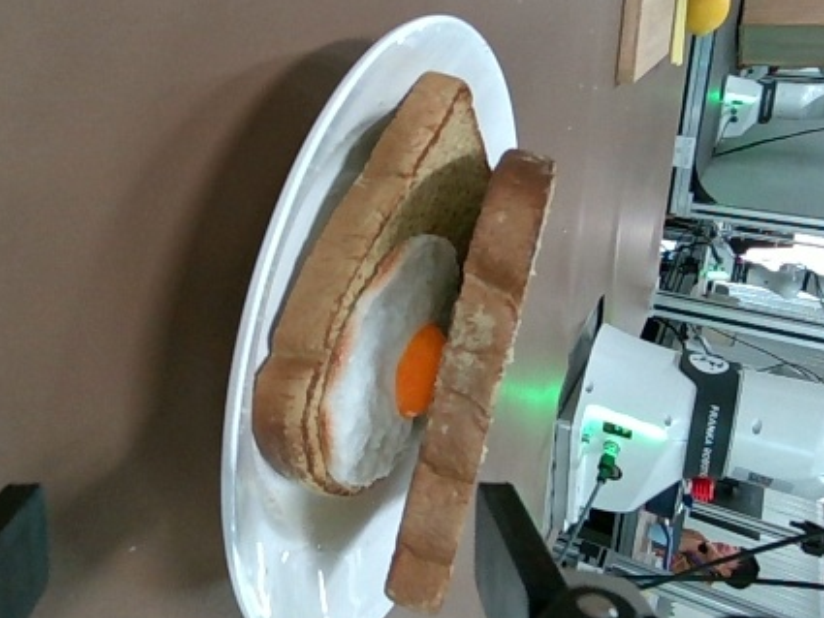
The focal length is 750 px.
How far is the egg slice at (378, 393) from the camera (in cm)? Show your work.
Physical size ≈ 8.8 cm
Edges: (355, 488), (417, 238)
Size in the image = √((417 - 355)² + (488 - 238)²) = 258 px
Distance = focal length × physical size / size in the image = 750 × 8.8 / 258 = 25.6 cm
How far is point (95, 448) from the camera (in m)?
0.186
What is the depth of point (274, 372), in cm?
23.3
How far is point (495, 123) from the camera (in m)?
0.310
